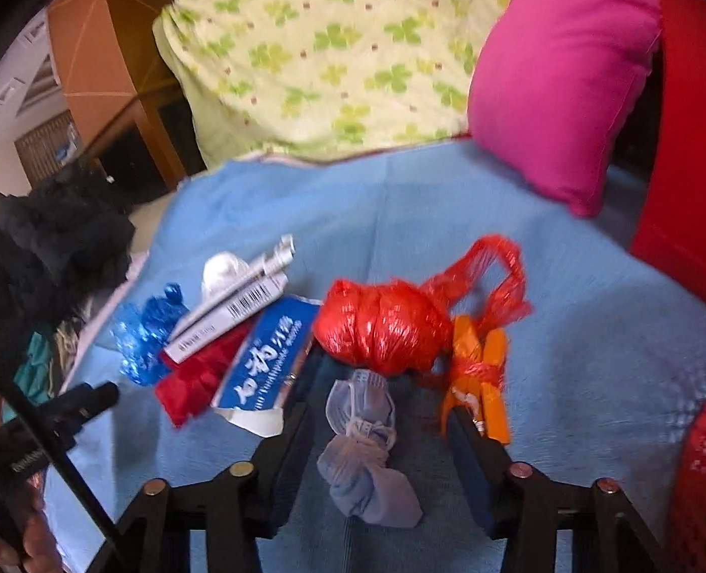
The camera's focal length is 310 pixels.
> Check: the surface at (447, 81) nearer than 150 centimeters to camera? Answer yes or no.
Yes.
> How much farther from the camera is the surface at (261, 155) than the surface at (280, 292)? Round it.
43 centimeters behind.
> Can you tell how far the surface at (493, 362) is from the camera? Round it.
Approximately 15 centimeters.
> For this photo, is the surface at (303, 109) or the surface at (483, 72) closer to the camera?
It looks like the surface at (483, 72) is nearer.
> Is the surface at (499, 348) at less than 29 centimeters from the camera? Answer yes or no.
Yes.
